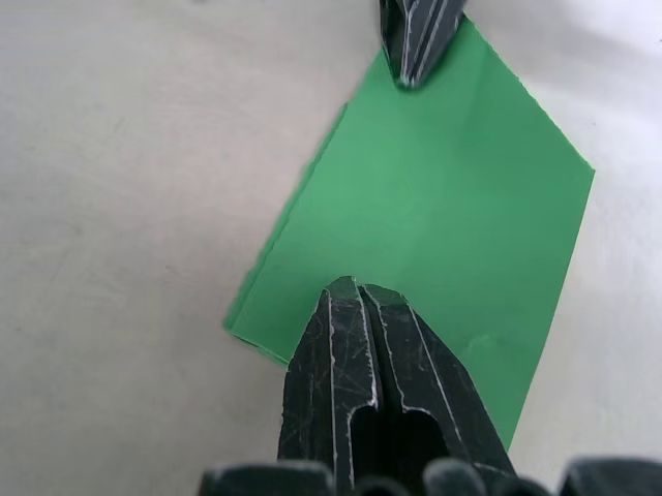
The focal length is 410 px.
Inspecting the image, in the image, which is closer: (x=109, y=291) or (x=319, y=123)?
(x=109, y=291)

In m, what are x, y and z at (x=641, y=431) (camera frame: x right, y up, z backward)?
(0.090, -0.054, -0.117)

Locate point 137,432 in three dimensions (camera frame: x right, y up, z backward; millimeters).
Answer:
(-41, -40, -85)

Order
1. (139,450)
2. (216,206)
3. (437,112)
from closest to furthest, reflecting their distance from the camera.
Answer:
(139,450) → (216,206) → (437,112)

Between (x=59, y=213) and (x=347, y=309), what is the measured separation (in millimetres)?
71

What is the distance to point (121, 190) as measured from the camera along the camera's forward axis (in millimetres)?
100

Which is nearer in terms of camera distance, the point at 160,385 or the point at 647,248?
the point at 160,385

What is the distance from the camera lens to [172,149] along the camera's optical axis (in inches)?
4.20

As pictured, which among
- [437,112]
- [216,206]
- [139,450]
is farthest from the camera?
[437,112]

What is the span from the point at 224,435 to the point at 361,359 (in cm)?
4.4

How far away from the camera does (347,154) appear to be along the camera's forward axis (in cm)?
10.9

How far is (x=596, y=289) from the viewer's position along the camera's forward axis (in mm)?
127

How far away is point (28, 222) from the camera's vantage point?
9.2 centimetres

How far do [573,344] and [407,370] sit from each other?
3.26 inches

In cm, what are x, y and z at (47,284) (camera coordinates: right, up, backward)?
(-6.3, -0.9, -8.9)

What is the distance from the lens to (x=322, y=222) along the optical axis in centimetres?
10.4

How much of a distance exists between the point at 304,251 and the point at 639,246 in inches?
4.63

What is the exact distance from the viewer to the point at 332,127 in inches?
4.81

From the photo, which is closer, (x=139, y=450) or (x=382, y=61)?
(x=139, y=450)

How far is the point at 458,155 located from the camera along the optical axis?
0.12m

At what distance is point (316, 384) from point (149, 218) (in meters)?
0.06

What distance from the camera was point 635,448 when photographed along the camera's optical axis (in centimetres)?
11.5

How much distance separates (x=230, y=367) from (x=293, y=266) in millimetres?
28
